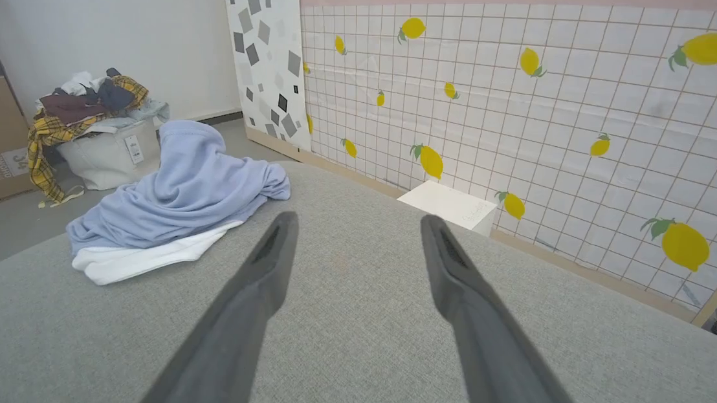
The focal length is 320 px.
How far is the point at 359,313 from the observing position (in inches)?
11.10

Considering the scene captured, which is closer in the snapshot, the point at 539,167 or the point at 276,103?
the point at 539,167

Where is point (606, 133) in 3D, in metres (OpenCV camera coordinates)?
(0.512, -0.141, 0.659)

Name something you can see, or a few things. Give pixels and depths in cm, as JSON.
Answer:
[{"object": "lemon-patterned tiled wall", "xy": [547, 104], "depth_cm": 71.1}, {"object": "garment", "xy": [178, 195], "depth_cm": 34.3}]

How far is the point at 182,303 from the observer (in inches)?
11.50

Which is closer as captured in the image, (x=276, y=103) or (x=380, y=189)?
(x=380, y=189)

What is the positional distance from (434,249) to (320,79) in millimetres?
1173

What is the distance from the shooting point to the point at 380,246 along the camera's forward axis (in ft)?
1.208

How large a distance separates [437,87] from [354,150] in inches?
16.25

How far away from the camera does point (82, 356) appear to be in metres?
0.248

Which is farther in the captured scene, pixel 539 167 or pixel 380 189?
pixel 380 189

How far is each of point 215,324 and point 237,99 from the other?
2.188 meters

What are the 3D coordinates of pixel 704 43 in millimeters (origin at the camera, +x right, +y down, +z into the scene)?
(582, -266, 513)

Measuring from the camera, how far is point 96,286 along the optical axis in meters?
0.314

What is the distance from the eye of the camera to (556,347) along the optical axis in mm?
259

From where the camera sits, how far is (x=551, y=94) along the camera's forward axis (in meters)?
0.699

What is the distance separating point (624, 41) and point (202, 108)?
6.465 feet

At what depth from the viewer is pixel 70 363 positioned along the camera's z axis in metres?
0.243
